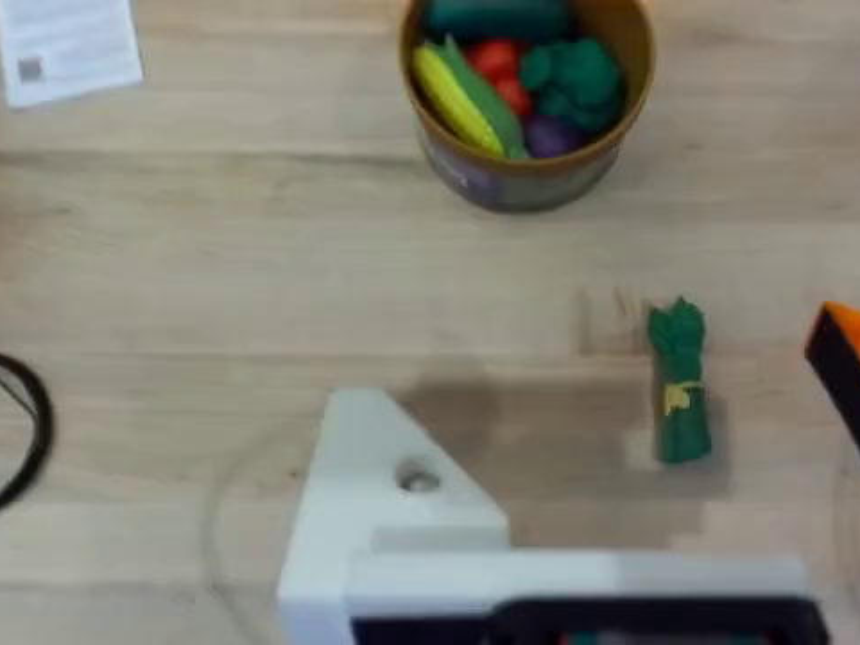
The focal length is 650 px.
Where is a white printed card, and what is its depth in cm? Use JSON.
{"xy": [61, 43], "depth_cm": 47.9}
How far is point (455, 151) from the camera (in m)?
0.369
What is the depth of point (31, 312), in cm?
42.3
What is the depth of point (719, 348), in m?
0.431
